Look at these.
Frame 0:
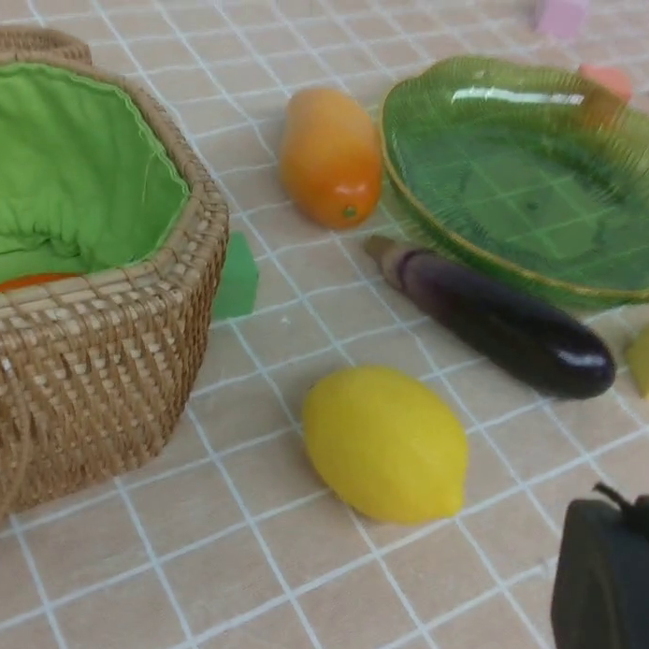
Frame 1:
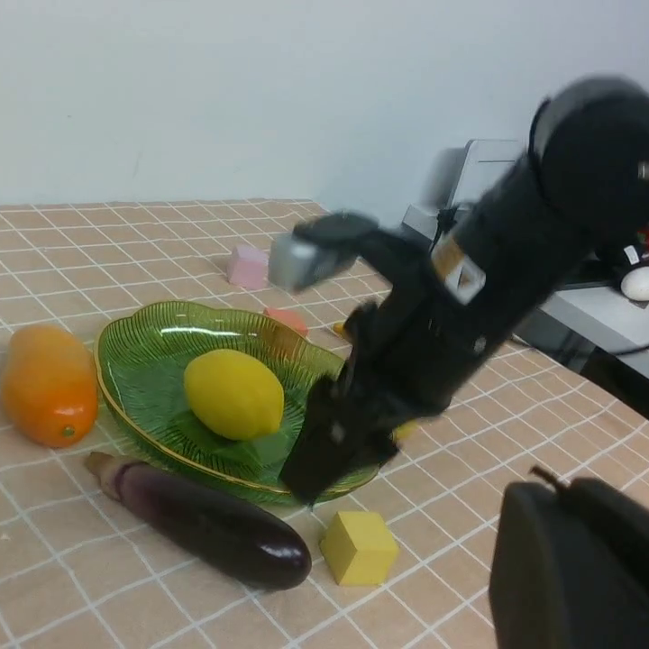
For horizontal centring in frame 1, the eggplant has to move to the right.
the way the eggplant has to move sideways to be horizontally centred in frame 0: left.
